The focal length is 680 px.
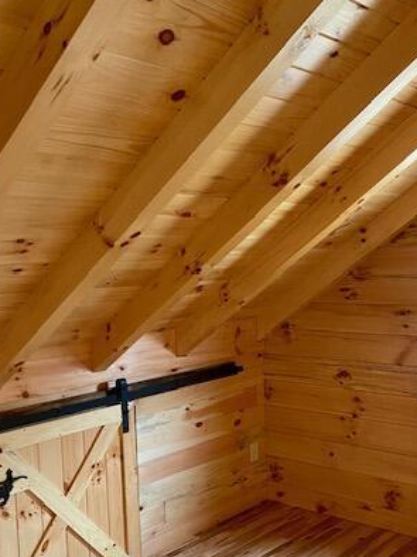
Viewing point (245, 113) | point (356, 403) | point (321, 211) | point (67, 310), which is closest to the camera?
point (245, 113)

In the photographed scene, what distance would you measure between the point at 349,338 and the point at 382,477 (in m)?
0.79

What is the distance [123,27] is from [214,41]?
25 cm

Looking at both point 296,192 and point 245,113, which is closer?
point 245,113

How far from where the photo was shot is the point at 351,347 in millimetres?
3767

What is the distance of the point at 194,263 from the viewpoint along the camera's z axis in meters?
2.55

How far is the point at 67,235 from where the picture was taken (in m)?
2.15

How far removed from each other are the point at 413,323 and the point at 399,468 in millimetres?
812

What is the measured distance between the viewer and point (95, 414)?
10.3 feet

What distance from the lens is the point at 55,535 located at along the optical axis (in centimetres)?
297

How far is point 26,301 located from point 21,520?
105 cm

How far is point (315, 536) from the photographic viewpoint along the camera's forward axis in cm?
362

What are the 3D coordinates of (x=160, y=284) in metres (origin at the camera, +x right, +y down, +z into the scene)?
(-0.19, 0.03, 2.73)

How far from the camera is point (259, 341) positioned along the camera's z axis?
4.12 m

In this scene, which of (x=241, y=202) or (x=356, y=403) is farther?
(x=356, y=403)

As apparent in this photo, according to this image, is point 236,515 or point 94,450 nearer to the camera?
point 94,450

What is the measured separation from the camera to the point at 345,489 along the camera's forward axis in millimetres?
3844

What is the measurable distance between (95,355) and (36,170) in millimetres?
1443

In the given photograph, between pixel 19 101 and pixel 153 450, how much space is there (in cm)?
235

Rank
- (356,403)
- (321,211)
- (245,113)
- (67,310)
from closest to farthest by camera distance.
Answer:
(245,113)
(67,310)
(321,211)
(356,403)

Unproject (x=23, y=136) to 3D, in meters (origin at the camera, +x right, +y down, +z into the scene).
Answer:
(-0.39, -0.30, 1.47)

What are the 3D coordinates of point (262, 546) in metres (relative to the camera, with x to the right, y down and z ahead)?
(0.28, 1.42, 3.52)

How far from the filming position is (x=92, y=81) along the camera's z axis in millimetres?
1612
